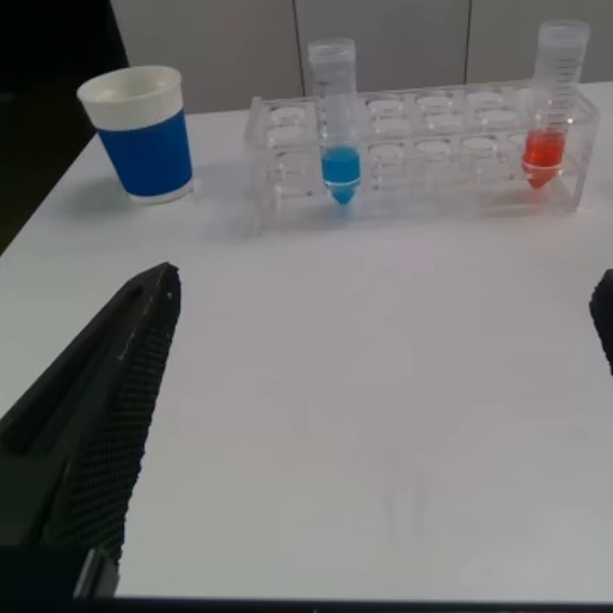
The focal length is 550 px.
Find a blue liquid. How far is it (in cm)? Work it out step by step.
Pixel: (341, 171)
Opposite edges: (341, 147), (341, 203)
Apparent size = 203 - 147 = 56 px
True size ≈ 4.0 cm
Depth = focal length * true size / apparent size = 550 * 4.0 / 56 = 39.3 cm
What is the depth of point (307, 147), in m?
0.387
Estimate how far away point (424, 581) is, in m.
0.217
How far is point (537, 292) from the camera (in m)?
0.343
